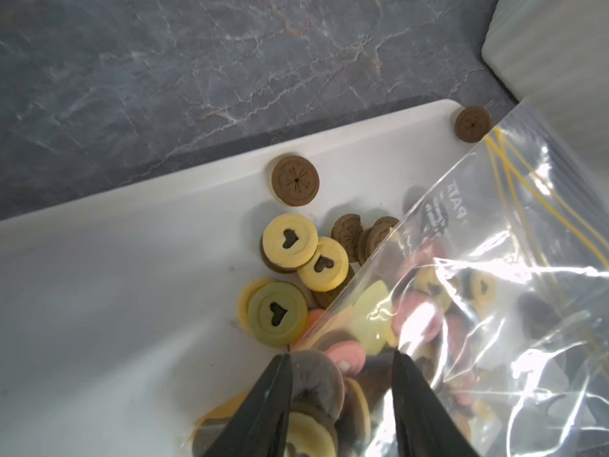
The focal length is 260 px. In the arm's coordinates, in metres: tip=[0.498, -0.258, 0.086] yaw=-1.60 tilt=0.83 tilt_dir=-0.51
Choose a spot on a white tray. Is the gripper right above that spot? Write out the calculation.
White tray: pixel (109, 347)
Going straight down, the gripper lands at: (325, 361)
Gap right in the image ≈ -0.085 m
Gap up in the image ≈ 0.004 m
Image right, in the arm's axes = (cos(yaw), sin(yaw)) = (cos(-1.60), sin(-1.60)) = (-0.029, -1.000)
Image up, in the arm's axes = (-sin(yaw), cos(yaw)) = (1.000, -0.029)
Move = gap right × image right + gap up × image up = -0.085 × (-0.029, -1.000) + 0.004 × (1.000, -0.029) = (0.006, 0.085) m
Goal = tip + move = (0.498, -0.258) + (0.006, 0.085) = (0.504, -0.173) m
Length of the move = √(0.006² + 0.085²) = 0.085 m
Lined up (within 0.02 m)? 0.085 ≥ 0.02, so no
